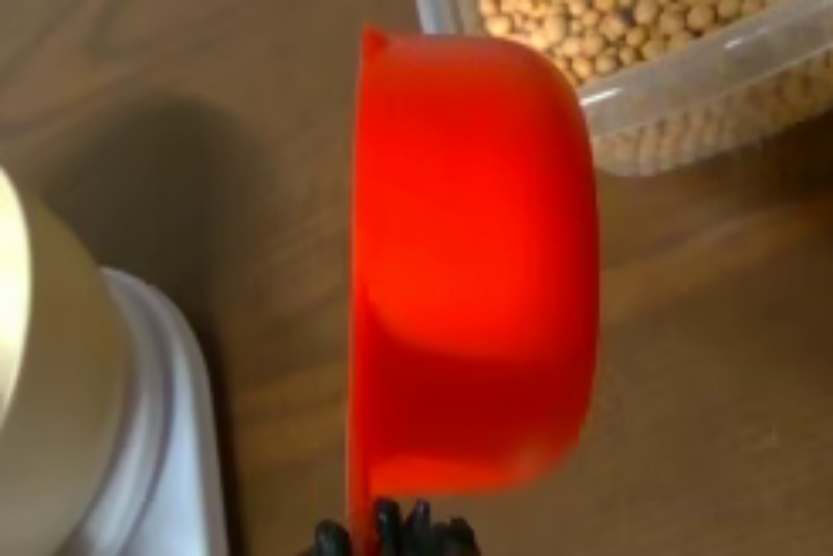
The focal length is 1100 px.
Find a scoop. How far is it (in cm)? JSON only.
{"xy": [472, 296], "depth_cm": 9.7}
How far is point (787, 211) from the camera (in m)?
0.308
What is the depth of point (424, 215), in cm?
9.8
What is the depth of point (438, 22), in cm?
31.3
